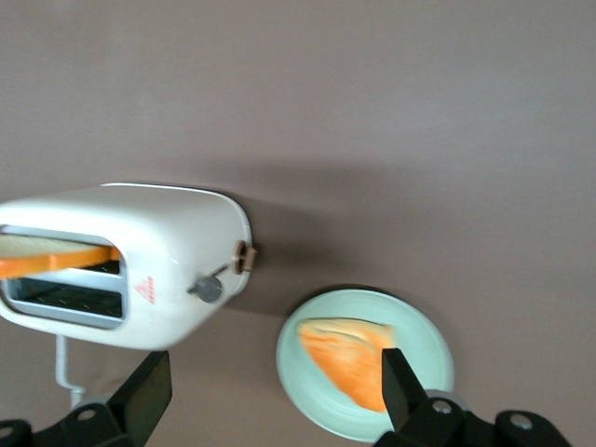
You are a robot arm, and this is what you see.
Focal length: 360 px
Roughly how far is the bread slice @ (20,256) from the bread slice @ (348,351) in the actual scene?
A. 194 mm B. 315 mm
B. 315 mm
